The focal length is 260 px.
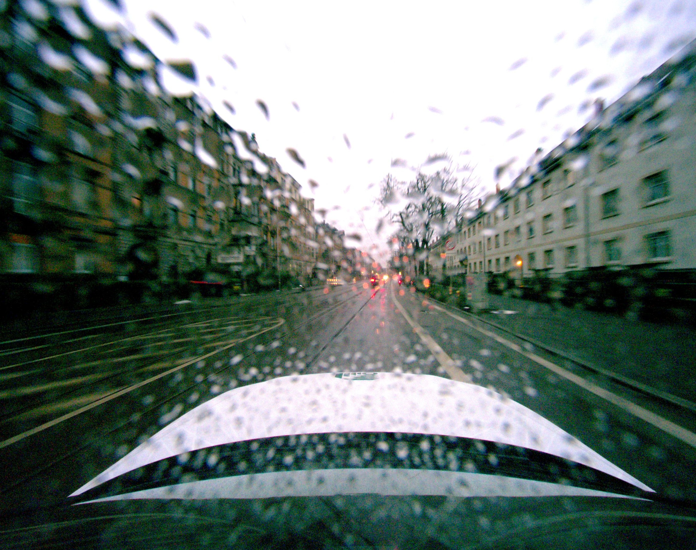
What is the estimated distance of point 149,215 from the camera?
68.3 ft

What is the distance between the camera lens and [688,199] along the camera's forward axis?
38.8ft

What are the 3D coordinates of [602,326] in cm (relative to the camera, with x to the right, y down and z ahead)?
(668, 140, 695)

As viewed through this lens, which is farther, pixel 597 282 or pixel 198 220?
pixel 198 220

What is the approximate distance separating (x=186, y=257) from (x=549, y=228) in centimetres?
3259

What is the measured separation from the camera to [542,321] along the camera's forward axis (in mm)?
8039

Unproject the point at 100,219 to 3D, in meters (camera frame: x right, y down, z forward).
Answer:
(-16.35, -3.45, 16.89)

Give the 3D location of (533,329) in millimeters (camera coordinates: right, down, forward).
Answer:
(4837, 1496, 6989)

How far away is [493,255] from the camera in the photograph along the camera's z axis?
34.8m

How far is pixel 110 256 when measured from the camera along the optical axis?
17.5 metres

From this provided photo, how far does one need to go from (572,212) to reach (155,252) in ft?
107

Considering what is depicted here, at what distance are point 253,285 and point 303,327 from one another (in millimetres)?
17861

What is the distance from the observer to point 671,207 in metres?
12.6

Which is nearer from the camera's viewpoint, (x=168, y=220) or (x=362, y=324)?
(x=362, y=324)

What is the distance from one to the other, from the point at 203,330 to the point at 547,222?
2696cm

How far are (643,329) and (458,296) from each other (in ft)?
23.9

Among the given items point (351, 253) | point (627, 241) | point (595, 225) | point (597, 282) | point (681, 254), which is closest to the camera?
point (597, 282)

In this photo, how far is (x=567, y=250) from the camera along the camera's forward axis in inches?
793

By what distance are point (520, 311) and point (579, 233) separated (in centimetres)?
1380

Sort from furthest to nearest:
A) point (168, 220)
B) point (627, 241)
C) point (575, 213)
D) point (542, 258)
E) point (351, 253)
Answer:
point (351, 253), point (542, 258), point (168, 220), point (575, 213), point (627, 241)

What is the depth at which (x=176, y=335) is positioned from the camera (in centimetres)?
695

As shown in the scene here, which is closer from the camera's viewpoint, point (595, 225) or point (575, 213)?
point (595, 225)

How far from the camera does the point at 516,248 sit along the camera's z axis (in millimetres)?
28251
